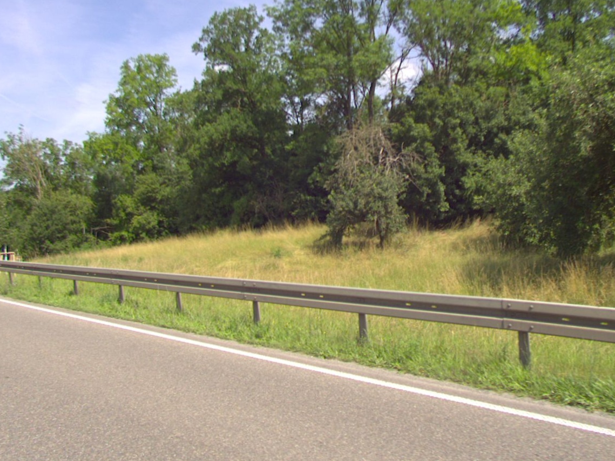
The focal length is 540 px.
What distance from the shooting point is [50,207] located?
2563 inches

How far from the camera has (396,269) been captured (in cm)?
2132

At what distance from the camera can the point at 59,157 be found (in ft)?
253

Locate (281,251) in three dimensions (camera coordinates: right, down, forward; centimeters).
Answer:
(-154, 124, 3277)

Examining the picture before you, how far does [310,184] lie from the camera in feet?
136

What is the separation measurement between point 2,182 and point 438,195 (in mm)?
61844

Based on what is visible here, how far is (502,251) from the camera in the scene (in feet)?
74.4

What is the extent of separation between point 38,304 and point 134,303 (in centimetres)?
272

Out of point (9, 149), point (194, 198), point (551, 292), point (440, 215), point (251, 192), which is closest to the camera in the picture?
point (551, 292)

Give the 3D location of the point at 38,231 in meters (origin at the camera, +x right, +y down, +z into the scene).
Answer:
(-31.53, 0.10, 63.81)

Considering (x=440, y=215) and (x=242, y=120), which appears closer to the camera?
(x=440, y=215)

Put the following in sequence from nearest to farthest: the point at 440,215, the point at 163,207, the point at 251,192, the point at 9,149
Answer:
the point at 440,215
the point at 251,192
the point at 163,207
the point at 9,149

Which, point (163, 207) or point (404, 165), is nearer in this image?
point (404, 165)

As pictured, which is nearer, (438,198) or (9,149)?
(438,198)

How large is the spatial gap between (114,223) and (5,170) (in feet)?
62.6

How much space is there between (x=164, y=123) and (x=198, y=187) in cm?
2227

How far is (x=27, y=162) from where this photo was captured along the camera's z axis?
231 feet

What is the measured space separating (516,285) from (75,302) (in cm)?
1124

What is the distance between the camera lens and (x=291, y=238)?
3668cm

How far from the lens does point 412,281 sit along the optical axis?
1870 centimetres

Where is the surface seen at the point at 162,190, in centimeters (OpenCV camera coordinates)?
(-1527, -411, 5709)

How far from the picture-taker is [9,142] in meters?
69.9

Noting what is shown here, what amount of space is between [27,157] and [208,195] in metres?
37.5
